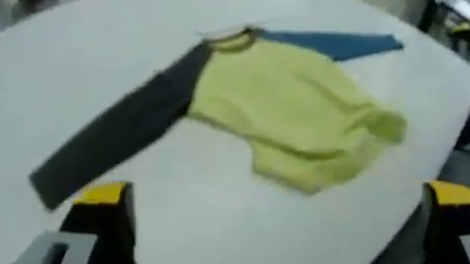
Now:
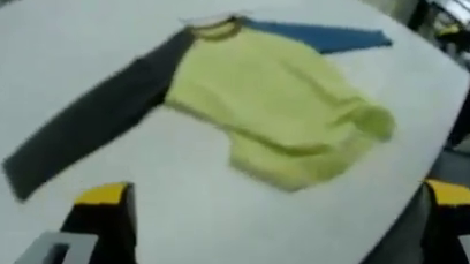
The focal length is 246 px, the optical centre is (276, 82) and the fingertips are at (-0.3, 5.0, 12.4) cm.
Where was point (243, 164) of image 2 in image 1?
[266, 172]
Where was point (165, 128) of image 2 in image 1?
[187, 139]
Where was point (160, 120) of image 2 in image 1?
[183, 132]
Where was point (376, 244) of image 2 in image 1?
[387, 244]
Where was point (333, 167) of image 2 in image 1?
[348, 170]
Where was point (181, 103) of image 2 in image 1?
[204, 115]
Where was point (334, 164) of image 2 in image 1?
[349, 167]
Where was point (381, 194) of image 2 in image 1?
[394, 194]
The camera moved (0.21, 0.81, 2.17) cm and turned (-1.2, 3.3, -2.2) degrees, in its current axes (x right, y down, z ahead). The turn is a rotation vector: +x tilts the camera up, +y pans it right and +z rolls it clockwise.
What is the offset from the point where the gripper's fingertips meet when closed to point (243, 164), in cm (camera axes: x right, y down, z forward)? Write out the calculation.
In image 1: (266, 172)
Lens distortion: small
Without the rotation = (266, 172) rotated by (1.2, -3.3, 2.2) degrees = (249, 166)
Shift in x = 249 − 243 = 6 px, too small to triangulate
Depth by eye ≈ 29.7 cm
Right of the camera ≈ -4.3 cm
Down from the camera ≈ 10.4 cm
From the fingertips = (right, down, depth) − fingertips = (-4.3, 10.4, 29.7) − (-0.3, 5.0, 12.4) = (-4.0, 5.4, 17.3) cm
Is that point where the fingertips would close? no
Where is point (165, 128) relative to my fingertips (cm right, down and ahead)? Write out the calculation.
In image 1: (187, 139)
Lens distortion: too large to triangulate
Depth by eye ≈ 31.4 cm
Right of the camera ≈ -15.6 cm
Down from the camera ≈ 6.4 cm
From the fingertips = (right, down, depth) − fingertips = (-15.6, 6.4, 31.4) − (-0.3, 5.0, 12.4) = (-15.3, 1.4, 19.0) cm
Is that point where the fingertips would close? no
